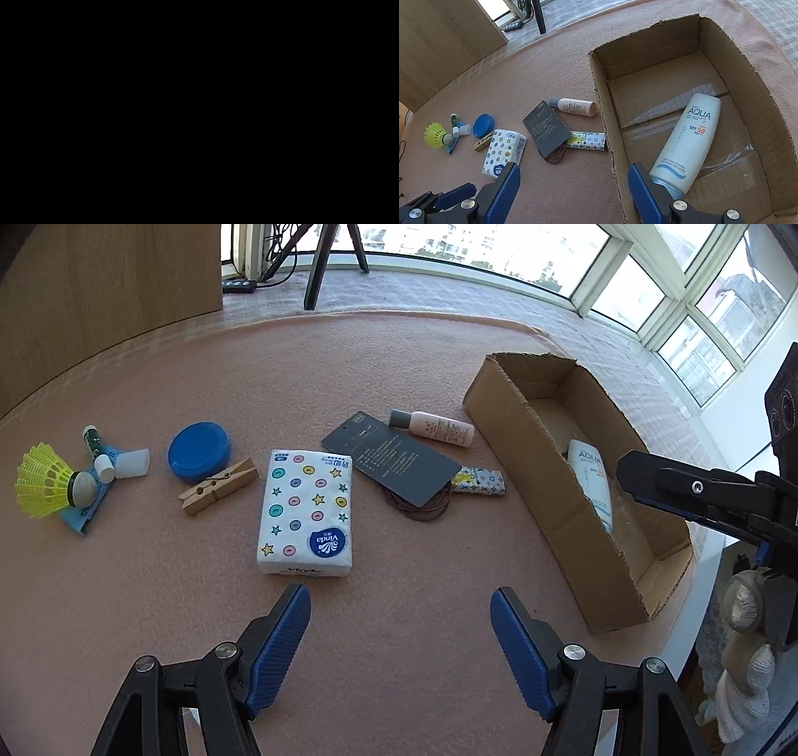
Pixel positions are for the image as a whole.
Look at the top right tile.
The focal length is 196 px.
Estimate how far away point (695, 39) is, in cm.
21.9
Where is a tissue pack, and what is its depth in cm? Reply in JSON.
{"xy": [504, 153], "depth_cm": 26.3}
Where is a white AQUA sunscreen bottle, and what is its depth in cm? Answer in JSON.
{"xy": [689, 142], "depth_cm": 16.5}
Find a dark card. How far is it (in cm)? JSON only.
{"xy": [545, 131], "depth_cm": 27.5}
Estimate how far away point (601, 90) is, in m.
0.215
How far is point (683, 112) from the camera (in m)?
0.207
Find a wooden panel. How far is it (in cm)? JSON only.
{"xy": [423, 22], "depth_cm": 36.9}
